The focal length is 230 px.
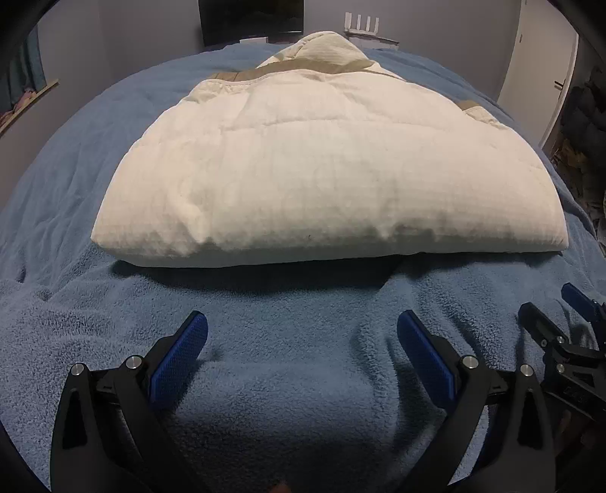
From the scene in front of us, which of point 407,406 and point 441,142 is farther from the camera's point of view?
point 441,142

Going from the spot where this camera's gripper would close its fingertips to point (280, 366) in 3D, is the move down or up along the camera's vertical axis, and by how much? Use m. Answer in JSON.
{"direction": "down", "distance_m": 0.036}

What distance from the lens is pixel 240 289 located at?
6.47 inches

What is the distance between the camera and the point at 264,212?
0.451ft

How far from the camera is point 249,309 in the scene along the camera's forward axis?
0.516 ft

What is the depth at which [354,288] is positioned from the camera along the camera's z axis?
168 millimetres

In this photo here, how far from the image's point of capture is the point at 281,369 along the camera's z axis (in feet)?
0.415

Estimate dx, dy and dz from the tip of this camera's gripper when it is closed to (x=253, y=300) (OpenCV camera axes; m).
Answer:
(-0.035, 0.001, 0.031)

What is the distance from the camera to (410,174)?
0.479 feet

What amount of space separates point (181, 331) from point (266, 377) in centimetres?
5.8

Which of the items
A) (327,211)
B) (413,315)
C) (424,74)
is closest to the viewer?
(413,315)

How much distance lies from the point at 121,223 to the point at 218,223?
0.083 metres

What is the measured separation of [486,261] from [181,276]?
0.269 meters

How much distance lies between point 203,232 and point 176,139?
0.110 m

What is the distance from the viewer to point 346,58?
268 millimetres

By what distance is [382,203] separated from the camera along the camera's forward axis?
5.65 inches

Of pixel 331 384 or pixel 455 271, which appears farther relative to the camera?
pixel 455 271

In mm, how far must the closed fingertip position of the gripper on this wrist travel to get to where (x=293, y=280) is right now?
41

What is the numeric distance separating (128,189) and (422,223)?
8.74 inches

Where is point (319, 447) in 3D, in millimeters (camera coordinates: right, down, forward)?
(9, 104, 90)

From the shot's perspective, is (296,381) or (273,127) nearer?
(296,381)

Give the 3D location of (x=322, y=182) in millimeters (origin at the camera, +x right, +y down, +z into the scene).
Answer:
(12, -42, 142)

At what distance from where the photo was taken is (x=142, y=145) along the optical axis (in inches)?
6.68

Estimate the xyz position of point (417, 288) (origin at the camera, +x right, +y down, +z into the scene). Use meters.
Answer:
(0.090, 0.030, 0.166)

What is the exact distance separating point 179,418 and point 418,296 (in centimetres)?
18.2

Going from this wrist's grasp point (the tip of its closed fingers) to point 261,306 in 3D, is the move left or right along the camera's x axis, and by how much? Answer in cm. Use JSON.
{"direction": "left", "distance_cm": 2.9}

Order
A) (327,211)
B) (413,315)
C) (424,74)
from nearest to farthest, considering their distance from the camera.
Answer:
(413,315)
(327,211)
(424,74)
